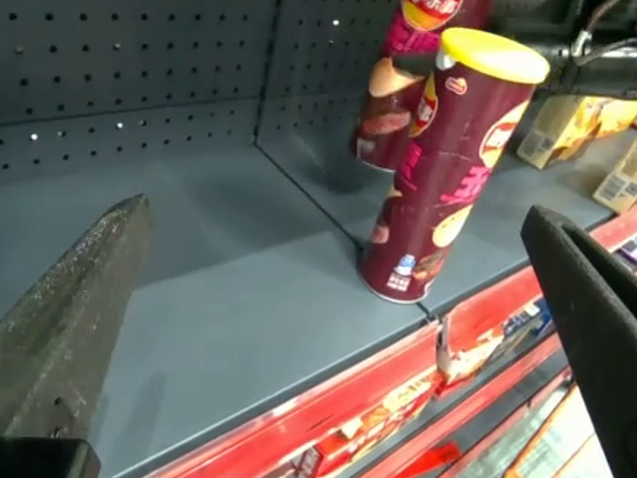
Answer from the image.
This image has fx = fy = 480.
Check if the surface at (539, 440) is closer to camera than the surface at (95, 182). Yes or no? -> no
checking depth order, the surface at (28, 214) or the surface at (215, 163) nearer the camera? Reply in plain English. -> The surface at (28, 214) is in front.
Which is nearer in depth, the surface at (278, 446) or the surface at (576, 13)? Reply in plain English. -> The closer one is the surface at (278, 446).
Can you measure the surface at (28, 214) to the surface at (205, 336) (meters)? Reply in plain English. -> My estimate is 0.188 m.
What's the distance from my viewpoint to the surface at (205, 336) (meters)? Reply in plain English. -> Depth: 0.339 m.
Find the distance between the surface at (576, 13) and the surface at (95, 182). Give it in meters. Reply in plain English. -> Straight line: 0.432 m.
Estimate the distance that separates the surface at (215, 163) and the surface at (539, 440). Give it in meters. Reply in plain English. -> Roughly 1.306 m in a straight line.
